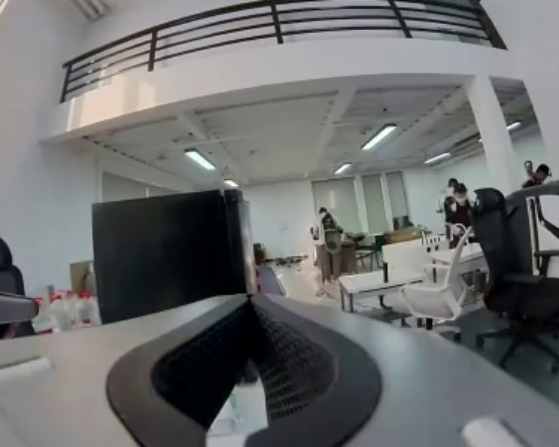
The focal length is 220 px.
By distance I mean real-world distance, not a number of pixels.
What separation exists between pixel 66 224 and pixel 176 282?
334.5cm

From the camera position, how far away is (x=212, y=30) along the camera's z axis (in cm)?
197.7

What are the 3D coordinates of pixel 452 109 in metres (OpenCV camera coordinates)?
(2.828, -1.684, 2.893)

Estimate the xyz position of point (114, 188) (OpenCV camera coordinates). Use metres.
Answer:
(-3.101, -0.577, 3.522)

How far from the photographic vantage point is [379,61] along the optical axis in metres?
1.779

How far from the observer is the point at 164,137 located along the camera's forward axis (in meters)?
3.163

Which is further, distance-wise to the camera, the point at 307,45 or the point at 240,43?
the point at 240,43

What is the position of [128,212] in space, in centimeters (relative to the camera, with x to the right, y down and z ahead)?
(-34.9, -1.7, 45.5)

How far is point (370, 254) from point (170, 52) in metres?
5.742

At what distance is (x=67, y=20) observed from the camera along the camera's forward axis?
1697mm

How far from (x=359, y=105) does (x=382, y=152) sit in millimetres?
3065

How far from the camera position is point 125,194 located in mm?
3879

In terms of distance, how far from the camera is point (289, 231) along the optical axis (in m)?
6.397

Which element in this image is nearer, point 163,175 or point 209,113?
point 209,113

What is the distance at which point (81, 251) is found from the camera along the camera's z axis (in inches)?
103.94

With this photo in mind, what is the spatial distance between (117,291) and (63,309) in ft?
7.326

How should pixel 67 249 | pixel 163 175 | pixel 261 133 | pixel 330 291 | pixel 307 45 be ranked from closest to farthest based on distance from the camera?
pixel 307 45 → pixel 67 249 → pixel 261 133 → pixel 330 291 → pixel 163 175

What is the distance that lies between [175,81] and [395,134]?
4472mm

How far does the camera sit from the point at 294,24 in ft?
6.463

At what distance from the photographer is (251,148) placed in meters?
4.268

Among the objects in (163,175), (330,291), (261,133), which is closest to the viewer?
(261,133)

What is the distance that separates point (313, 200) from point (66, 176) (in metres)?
5.692

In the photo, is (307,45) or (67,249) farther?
(67,249)
